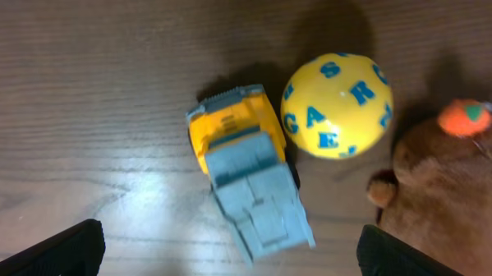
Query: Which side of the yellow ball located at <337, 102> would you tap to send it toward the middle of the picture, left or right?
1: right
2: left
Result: 1
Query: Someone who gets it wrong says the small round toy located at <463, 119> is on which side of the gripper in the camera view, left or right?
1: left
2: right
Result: 1
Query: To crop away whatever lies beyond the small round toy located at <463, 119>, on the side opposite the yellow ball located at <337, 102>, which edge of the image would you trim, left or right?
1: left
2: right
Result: 2
